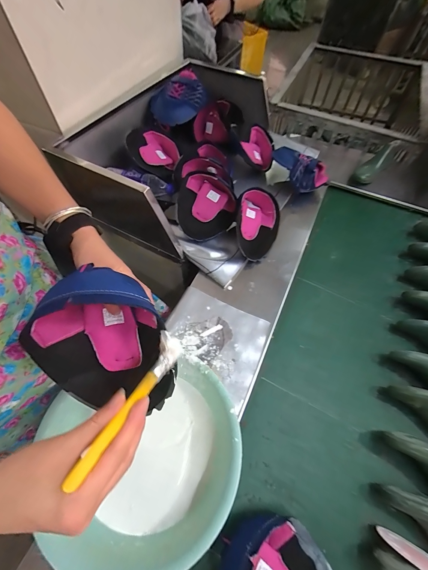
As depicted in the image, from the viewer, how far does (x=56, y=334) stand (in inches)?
12.11

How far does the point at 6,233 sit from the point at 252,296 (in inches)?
20.02

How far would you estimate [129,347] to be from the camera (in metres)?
0.348

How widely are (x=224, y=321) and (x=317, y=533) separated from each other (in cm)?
41.6

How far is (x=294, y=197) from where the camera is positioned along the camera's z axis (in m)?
0.859

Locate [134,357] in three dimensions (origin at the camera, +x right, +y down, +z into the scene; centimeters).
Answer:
(-11.2, 10.4, 35.1)

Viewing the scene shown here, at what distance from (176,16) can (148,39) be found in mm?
205

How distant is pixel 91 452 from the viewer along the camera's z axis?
0.656 feet

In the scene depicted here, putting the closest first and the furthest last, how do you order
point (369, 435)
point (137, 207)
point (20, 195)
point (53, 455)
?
1. point (53, 455)
2. point (20, 195)
3. point (369, 435)
4. point (137, 207)

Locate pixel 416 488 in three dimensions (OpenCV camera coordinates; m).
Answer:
(0.380, 0.382, 0.468)

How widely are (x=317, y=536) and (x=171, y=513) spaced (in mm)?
260

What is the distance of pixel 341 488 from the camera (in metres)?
0.468

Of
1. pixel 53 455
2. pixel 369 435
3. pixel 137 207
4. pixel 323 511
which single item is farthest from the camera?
pixel 137 207

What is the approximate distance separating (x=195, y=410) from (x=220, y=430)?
0.190 feet

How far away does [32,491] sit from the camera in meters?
0.177

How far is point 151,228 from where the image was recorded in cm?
100.2

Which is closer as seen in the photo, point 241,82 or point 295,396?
point 295,396

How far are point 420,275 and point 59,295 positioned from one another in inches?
32.89

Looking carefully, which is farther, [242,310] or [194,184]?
[194,184]

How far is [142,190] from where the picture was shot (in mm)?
555

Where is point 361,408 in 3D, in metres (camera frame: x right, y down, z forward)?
(0.319, 0.268, 0.540)

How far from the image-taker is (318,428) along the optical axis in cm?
51.8
